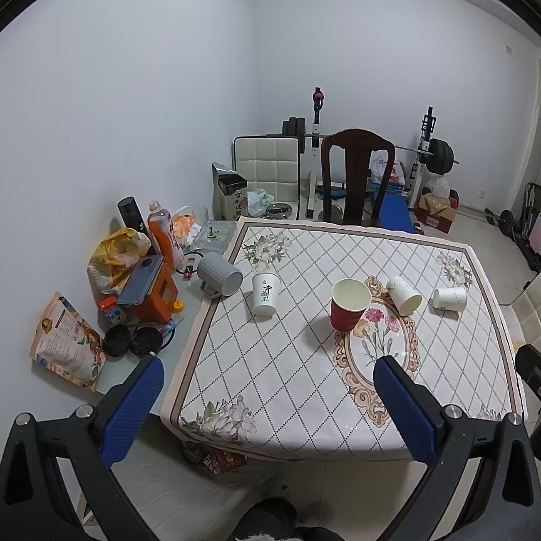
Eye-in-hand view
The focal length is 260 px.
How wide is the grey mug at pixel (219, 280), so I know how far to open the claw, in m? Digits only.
0.124

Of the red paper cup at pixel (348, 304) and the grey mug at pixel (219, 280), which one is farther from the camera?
grey mug

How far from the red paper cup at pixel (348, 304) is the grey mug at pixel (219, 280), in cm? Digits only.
30.9

